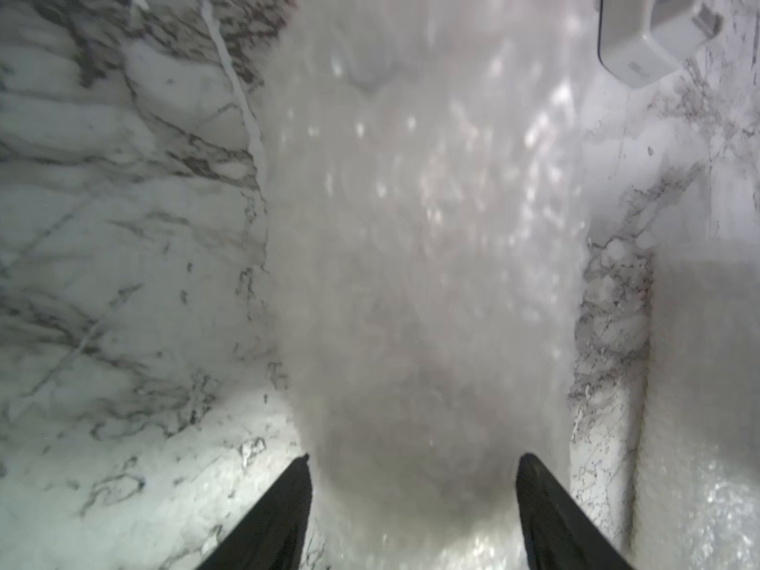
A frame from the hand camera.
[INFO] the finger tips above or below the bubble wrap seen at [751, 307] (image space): below
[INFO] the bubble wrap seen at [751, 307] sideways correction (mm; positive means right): 207
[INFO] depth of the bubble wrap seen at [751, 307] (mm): 190
